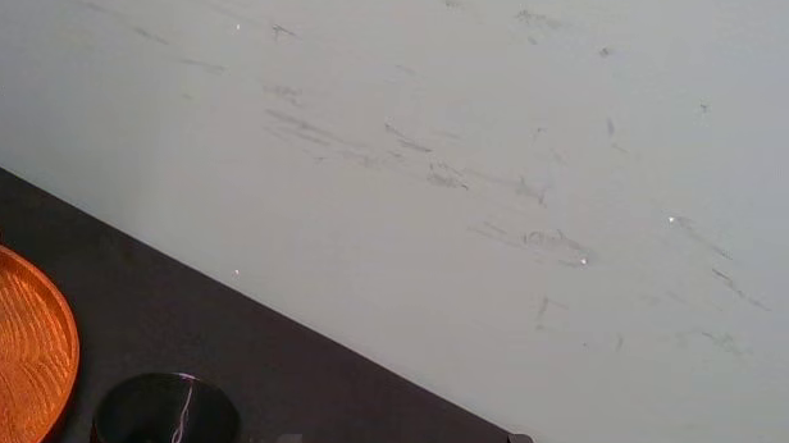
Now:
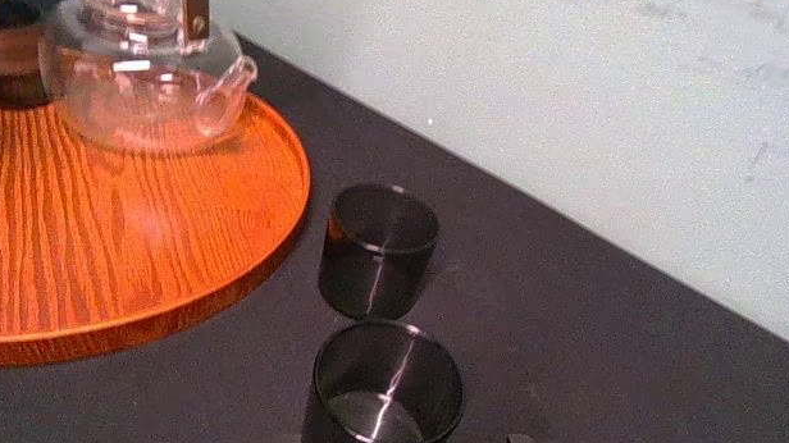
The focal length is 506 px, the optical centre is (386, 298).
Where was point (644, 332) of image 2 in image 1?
out of view
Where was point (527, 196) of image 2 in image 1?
[342, 348]
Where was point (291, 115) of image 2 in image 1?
[64, 270]
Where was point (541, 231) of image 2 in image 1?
[359, 387]
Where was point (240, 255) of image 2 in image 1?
out of view
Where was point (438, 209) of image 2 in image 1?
[246, 375]
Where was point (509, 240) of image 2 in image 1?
[327, 403]
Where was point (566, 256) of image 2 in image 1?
[388, 413]
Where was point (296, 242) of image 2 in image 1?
out of view
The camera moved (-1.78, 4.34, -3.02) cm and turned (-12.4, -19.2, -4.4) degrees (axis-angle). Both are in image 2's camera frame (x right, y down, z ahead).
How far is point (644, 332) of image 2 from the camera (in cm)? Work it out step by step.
Same point in image 1: out of view, so can't triangulate
Depth by eye ≈ 36.1 cm
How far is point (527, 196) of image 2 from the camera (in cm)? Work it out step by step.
Same point in image 1: (342, 348)
Lens distortion: small
Corrected for the turn = (342, 348) rotated by (12.4, 19.2, 4.4) degrees = (515, 240)
Disparity in y = 240 − 196 = 44 px
Pixels from centre = 240 − 298 = -58 px
Depth = (focal length × move down − pixels from centre × move ahead) ÷ disparity = (506 × 4.34 − (-58) × (-3.02)) ÷ 44 = (2196.04 − 175.16) ÷ 44 = 2020.88 ÷ 44 = 45.9 cm
